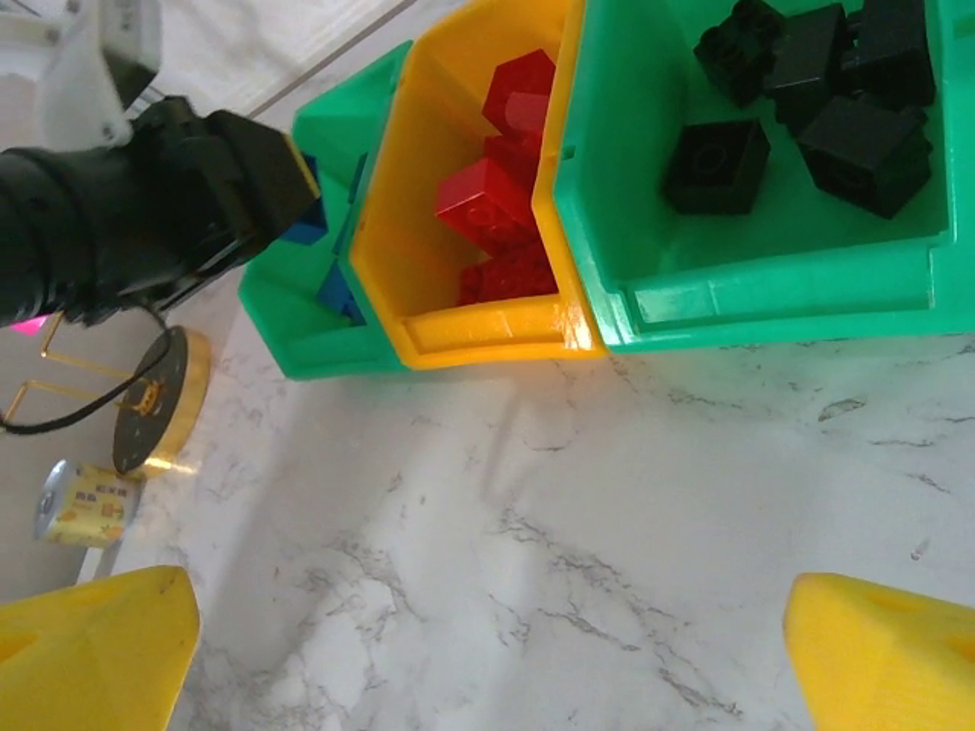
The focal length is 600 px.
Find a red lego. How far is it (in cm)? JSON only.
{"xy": [482, 204], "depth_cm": 27.4}
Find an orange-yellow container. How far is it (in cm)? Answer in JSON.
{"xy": [407, 258], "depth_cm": 30.8}
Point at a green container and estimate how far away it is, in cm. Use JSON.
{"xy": [313, 341], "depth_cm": 35.4}
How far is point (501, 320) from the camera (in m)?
0.259
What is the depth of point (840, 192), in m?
0.217
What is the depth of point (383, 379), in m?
0.378
